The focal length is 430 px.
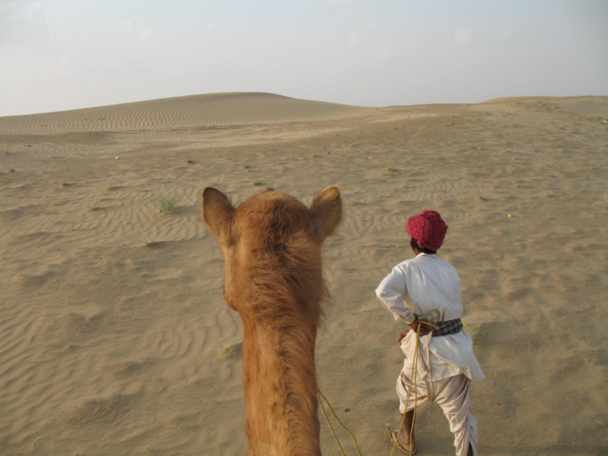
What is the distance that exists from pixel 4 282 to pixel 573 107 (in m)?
31.9

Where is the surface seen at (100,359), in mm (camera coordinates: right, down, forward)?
(-2201, 1428, 4707)

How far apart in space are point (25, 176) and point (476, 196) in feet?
38.5

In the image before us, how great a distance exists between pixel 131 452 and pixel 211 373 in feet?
3.58

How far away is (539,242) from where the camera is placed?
303 inches

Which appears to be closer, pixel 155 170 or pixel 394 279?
pixel 394 279

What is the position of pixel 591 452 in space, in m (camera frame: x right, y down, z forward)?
(2.31, 1.81, 3.50)

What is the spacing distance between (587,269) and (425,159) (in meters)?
7.86

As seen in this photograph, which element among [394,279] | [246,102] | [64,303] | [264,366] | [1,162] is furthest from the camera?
[246,102]

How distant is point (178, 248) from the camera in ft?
24.6

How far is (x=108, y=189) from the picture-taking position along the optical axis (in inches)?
411

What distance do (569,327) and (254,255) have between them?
4913 millimetres

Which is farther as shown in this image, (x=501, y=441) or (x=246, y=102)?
(x=246, y=102)

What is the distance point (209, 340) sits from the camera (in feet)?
16.7

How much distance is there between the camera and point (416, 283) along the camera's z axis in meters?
2.78

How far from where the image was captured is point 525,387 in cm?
421

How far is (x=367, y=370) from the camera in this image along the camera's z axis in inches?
178

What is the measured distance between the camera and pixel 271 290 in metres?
1.62

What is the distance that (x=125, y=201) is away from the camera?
959cm

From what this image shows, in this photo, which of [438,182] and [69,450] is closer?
[69,450]

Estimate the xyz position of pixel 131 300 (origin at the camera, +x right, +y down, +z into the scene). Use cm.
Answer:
(-232, 98, 587)

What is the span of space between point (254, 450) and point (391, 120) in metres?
26.2

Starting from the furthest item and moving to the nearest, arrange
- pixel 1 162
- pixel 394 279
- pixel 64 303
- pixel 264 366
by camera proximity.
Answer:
pixel 1 162 → pixel 64 303 → pixel 394 279 → pixel 264 366
